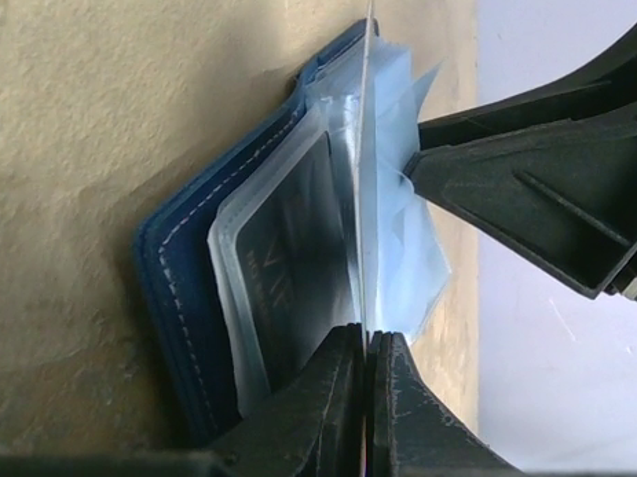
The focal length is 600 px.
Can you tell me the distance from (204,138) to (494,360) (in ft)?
2.079

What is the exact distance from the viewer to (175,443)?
0.118 meters

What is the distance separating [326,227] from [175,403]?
5.9cm

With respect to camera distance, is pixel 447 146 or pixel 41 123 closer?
pixel 41 123

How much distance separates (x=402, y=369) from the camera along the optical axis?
109 mm

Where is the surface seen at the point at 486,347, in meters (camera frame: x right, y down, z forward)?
(0.200, 0.129, 0.685)

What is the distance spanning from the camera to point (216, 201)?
0.387 feet

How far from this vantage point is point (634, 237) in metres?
0.188

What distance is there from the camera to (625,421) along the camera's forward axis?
66.0 centimetres

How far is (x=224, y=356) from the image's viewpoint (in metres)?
0.119

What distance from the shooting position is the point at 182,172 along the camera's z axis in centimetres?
11.8

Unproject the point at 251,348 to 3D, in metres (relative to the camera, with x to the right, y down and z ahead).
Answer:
(-0.013, 0.022, 0.120)

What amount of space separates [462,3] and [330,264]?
1.160ft

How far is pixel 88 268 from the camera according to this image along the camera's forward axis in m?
0.096

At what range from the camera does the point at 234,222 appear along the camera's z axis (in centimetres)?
11.6

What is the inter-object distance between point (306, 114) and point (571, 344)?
0.593m

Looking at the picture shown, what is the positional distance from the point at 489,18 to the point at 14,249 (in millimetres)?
559

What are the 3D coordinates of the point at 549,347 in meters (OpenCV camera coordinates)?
(0.268, 0.126, 0.659)

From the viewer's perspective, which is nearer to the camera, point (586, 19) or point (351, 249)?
point (351, 249)

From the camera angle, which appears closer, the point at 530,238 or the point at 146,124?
the point at 146,124

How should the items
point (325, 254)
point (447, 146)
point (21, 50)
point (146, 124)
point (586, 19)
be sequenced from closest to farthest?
point (21, 50) → point (146, 124) → point (325, 254) → point (447, 146) → point (586, 19)

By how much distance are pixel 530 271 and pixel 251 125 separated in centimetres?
55.1

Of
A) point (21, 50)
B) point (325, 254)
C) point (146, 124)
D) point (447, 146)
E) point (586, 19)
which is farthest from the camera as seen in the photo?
point (586, 19)
